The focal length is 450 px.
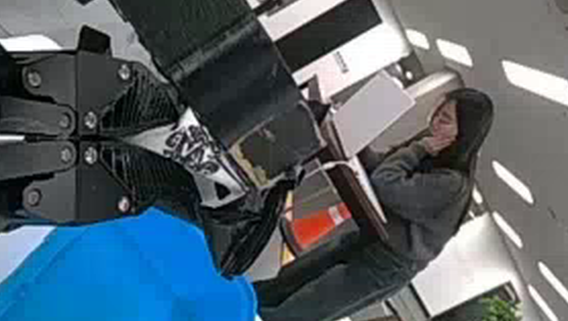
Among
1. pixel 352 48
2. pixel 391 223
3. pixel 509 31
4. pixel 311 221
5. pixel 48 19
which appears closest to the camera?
pixel 391 223

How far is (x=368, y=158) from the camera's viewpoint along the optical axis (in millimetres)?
1663

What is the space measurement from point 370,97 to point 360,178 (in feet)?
0.858

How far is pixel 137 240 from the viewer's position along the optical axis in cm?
51.8

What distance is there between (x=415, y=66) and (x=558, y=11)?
412.1 centimetres

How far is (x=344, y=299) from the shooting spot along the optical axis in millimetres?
1647

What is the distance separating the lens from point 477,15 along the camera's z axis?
4.458 m

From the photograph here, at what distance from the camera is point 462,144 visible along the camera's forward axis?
1.423 metres

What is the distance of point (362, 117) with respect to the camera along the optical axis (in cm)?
128.2

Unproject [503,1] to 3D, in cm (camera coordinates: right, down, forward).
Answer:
(200.1, -145.2, 381.1)

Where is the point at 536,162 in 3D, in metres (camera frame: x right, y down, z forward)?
(2.947, 0.026, 4.962)

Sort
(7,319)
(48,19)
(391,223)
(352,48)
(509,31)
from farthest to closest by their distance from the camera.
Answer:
(352,48) → (509,31) → (48,19) → (391,223) → (7,319)

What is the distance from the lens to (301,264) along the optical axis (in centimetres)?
174.1

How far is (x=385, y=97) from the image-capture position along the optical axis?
4.247 feet

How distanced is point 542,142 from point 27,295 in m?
5.137

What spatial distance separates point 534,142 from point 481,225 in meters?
3.508

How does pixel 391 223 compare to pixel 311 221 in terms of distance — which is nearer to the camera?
pixel 391 223

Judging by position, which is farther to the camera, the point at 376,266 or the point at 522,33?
the point at 522,33

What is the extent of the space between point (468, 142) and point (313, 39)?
5905 millimetres

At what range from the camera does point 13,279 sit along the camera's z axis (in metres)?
0.286

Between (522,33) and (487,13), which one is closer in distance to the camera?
(522,33)

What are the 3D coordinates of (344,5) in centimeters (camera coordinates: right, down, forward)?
(95.1, -244.2, 678.3)

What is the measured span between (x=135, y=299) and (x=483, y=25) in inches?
190.42
